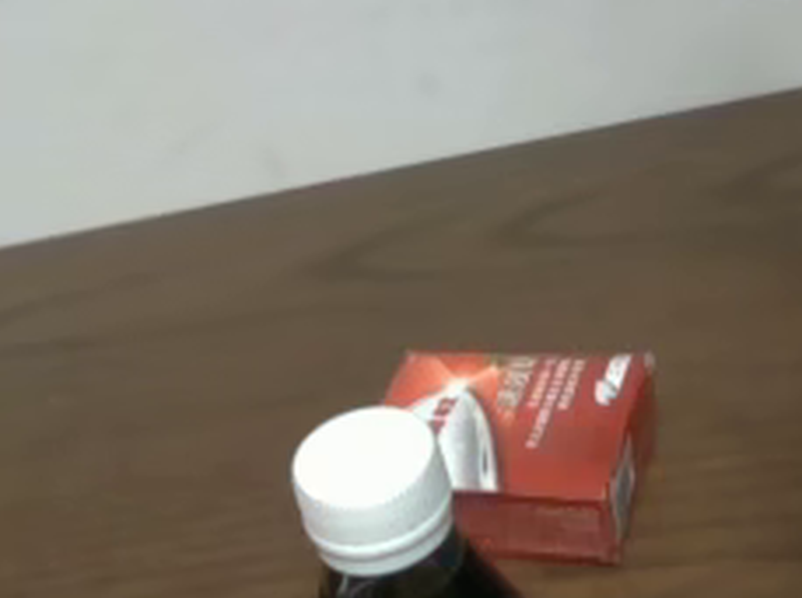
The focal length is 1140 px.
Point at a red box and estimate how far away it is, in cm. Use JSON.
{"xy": [541, 417], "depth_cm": 35.0}
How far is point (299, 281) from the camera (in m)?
0.52
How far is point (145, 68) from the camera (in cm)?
56.6
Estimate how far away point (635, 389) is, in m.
0.35
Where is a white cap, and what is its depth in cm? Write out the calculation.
Location: (369, 463)
Edge pixels: (347, 413), (399, 569)
Size in the image = √((399 − 347)² + (569 − 413)²) = 164 px
True size ≈ 3.3 cm
Depth = focal length × true size ÷ size in the image = 1140 × 3.3 ÷ 164 = 22.9 cm
